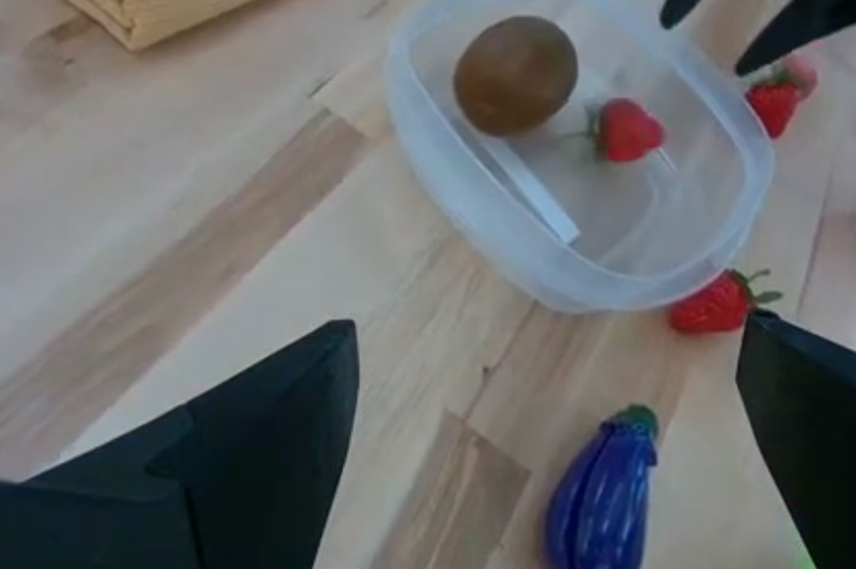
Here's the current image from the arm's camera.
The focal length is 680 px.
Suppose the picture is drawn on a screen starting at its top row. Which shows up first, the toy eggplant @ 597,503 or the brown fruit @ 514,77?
The brown fruit.
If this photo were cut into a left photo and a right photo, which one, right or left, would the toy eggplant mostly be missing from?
Left.
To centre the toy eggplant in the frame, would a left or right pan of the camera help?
Right.
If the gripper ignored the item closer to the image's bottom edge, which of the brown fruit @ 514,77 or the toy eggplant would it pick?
The brown fruit.
